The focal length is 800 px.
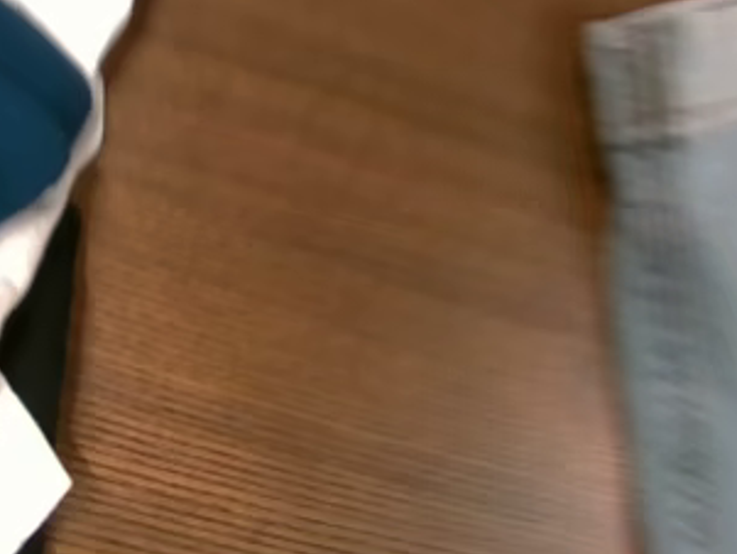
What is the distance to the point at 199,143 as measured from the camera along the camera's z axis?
0.196 meters

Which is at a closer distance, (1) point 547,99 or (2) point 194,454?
(2) point 194,454

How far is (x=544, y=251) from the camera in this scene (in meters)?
0.235

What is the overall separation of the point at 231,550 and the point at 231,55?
12.5cm

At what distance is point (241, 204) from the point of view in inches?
7.88

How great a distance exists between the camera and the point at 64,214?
0.588ft

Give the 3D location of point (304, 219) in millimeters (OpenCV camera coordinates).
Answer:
(-17, -15, 207)

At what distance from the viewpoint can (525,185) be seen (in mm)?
233

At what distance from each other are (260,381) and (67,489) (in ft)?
0.184

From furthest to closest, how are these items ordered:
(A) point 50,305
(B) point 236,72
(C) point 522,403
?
(C) point 522,403
(B) point 236,72
(A) point 50,305

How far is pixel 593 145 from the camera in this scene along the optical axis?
0.242 meters

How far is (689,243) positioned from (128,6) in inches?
6.90

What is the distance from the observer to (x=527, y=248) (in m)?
0.233

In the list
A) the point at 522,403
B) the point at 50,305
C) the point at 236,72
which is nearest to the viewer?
the point at 50,305

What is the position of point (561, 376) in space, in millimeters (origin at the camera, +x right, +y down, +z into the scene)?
(54, 29, 237)

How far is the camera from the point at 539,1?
236 millimetres

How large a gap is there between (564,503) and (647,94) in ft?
0.399

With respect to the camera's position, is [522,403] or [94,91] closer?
[94,91]

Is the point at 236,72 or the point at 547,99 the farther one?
the point at 547,99

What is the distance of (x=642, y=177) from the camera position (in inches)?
9.78

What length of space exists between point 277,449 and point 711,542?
5.73 inches

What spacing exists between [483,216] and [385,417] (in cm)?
6.1

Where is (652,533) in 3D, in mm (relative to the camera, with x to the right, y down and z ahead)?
(85, 78, 249)
